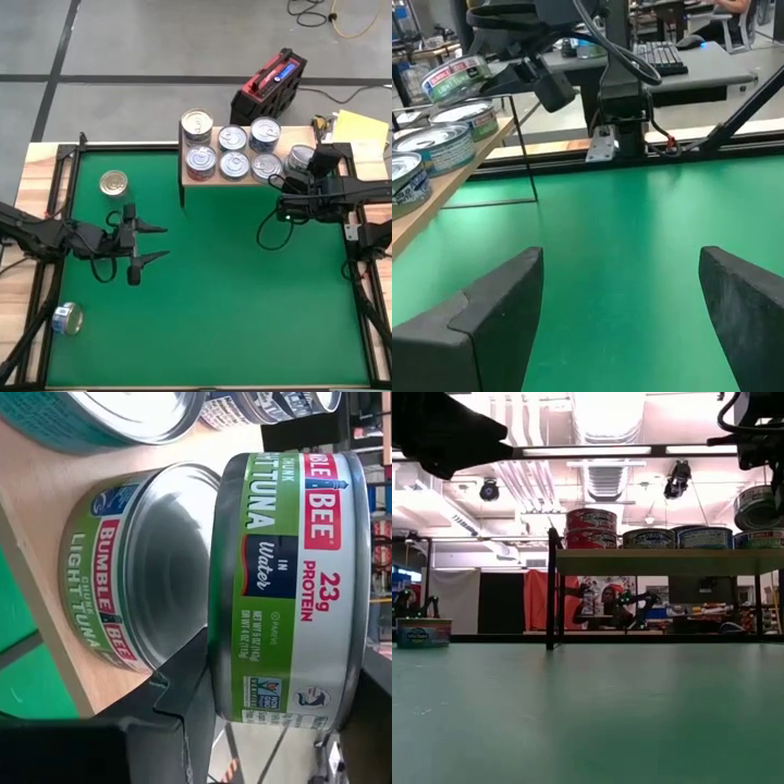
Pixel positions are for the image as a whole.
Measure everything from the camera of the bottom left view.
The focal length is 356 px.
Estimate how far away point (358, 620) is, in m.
0.075
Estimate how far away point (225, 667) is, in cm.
8.2
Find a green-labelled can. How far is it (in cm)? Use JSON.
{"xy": [290, 588], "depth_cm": 7.5}
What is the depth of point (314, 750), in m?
3.869
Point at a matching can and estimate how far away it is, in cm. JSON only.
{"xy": [132, 565], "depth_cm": 10.8}
